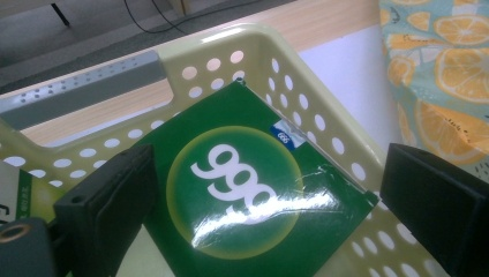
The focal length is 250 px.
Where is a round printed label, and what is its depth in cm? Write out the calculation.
Position in the image: (234, 185)
Endpoints: (167, 183), (297, 201)
Apparent span = sqrt((297 - 167)**2 + (201 - 183)**2) = 131 px
True span ~ 5.2 cm
Depth = focal length * true span / apparent span = 250 * 5.2 / 131 = 9.9 cm
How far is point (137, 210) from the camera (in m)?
0.075
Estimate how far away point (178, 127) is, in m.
0.113
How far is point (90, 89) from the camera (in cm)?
12.4
